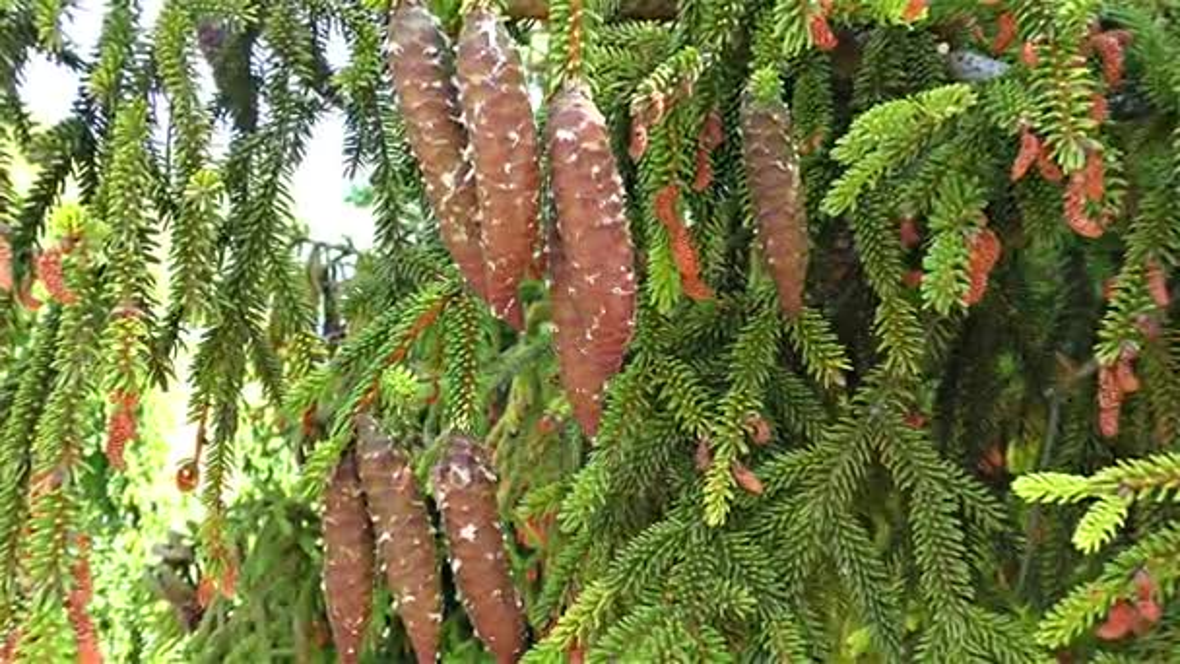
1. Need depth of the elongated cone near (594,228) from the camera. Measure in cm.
56.2
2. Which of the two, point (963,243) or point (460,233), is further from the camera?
point (963,243)
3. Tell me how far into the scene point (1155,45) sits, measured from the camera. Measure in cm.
72.4
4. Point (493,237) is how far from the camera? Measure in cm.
56.2
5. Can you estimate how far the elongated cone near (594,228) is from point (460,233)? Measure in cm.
4.4
